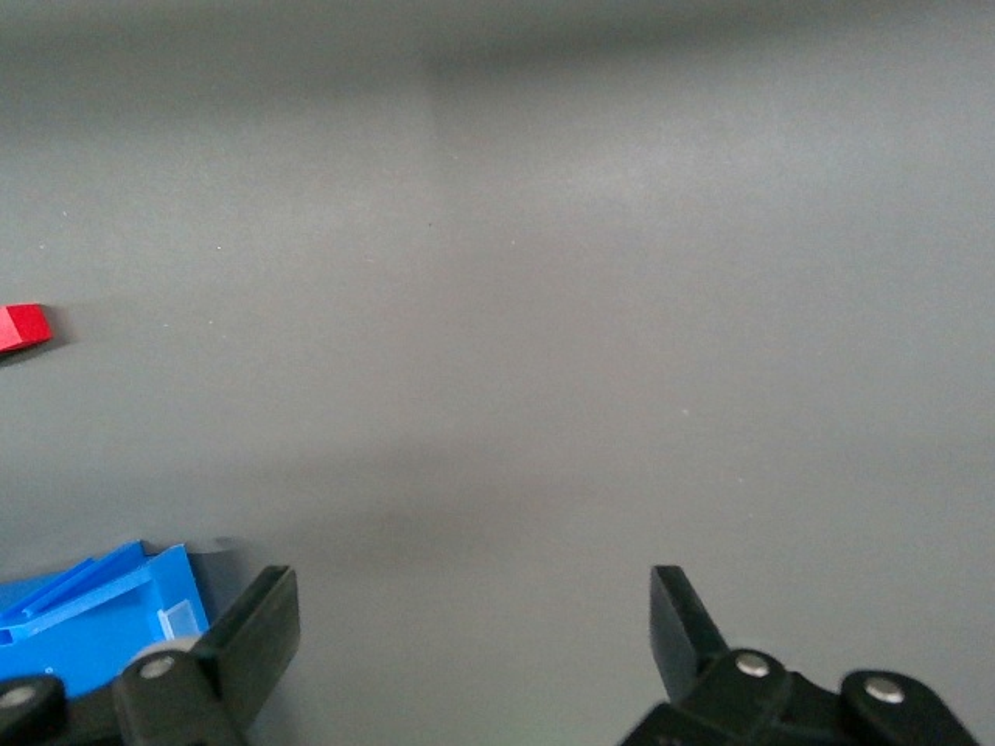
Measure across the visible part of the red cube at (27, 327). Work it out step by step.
True span ≈ 4.3 cm
Opposite edges: (27, 303), (27, 347)
Apparent span = 347 - 303 = 44 px
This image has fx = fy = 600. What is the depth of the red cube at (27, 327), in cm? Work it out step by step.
Depth = focal length · true span / apparent span = 600 · 4.3 / 44 = 58.6 cm
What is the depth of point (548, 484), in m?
0.58
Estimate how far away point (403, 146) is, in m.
0.53
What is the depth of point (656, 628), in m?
0.14
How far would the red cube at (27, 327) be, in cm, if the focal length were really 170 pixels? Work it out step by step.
Depth = focal length · true span / apparent span = 170 · 4.3 / 44 = 16.6 cm
